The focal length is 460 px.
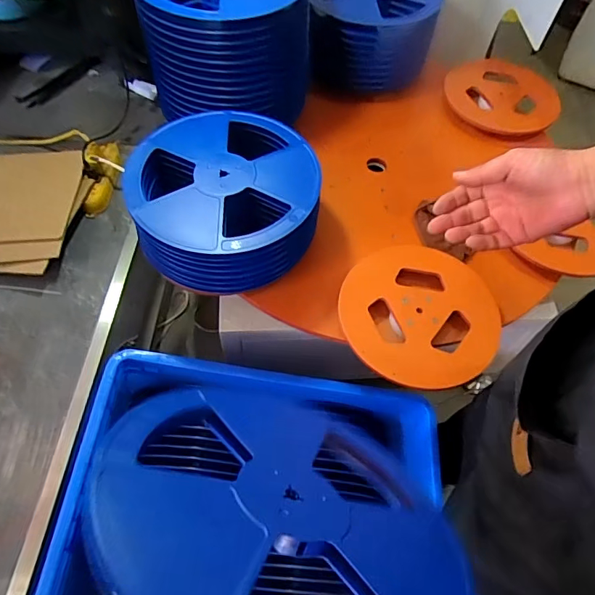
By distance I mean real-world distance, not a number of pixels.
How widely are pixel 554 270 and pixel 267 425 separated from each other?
2.148 ft

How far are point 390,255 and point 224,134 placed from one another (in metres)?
0.370

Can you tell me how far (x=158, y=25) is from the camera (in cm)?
80.2

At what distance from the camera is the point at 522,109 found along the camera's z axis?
106.6 cm

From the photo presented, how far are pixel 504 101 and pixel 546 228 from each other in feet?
2.736

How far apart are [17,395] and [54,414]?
70 mm

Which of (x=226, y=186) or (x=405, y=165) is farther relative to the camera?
(x=405, y=165)

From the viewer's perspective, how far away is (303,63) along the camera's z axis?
3.205 feet

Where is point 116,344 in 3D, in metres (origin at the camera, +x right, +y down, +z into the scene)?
(-0.516, 0.133, 1.307)

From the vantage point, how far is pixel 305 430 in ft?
1.677

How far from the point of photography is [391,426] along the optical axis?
0.875 meters

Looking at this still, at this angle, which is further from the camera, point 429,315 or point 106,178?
point 106,178

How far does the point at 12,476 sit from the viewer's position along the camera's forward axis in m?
0.709

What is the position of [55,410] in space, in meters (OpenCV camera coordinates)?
(-0.403, 0.188, 0.764)

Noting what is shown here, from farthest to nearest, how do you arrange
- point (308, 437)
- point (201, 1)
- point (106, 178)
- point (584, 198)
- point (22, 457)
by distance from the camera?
point (106, 178)
point (201, 1)
point (22, 457)
point (308, 437)
point (584, 198)

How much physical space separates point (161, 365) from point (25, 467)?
25.3 cm

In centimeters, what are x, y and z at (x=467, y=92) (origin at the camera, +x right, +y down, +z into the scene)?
(41.1, -49.5, 110.7)

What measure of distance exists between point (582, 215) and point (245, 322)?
0.627 metres

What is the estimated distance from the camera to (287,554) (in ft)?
1.163

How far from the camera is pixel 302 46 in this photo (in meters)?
0.940

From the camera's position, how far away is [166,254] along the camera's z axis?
2.348ft

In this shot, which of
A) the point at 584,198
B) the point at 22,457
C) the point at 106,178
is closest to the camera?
the point at 584,198

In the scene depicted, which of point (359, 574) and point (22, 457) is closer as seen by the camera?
point (359, 574)
